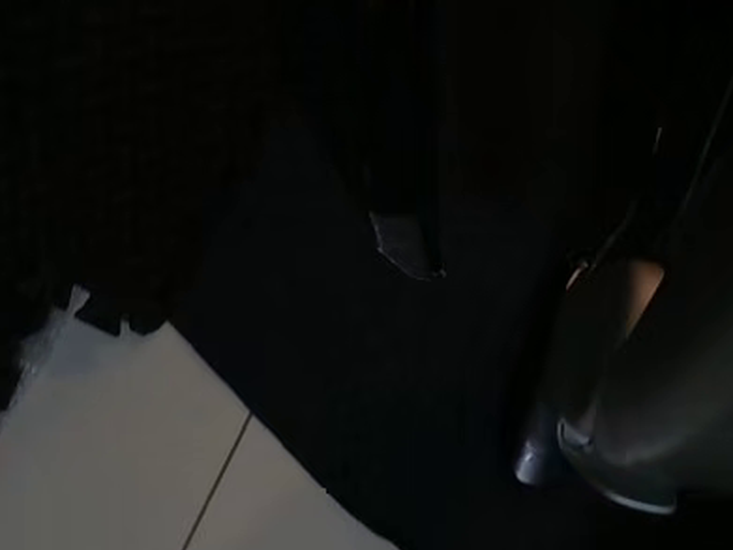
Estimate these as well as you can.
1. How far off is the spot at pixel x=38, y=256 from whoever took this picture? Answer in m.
Its depth is about 0.50m.
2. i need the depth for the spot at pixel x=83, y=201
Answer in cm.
52cm or so.
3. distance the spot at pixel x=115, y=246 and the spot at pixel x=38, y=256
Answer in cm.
It comes to 6cm.
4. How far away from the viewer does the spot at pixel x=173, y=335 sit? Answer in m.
Approximately 0.61m.
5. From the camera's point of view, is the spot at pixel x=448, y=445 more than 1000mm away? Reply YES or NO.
NO
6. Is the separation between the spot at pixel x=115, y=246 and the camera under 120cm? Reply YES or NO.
YES
